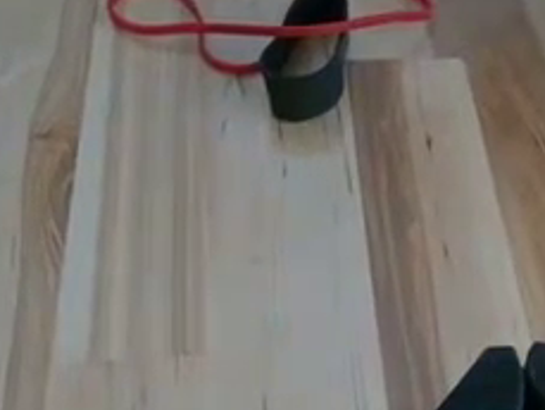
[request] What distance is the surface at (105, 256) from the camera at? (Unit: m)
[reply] 0.241 m.
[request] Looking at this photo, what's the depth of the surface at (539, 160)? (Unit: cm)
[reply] 25.2 cm.
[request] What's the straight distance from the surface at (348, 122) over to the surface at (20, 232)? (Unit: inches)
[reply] 4.2 in.
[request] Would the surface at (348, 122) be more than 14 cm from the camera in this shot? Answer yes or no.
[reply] Yes.
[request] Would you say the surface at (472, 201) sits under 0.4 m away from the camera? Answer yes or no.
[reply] Yes.
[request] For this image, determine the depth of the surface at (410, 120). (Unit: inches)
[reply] 10.5 in.
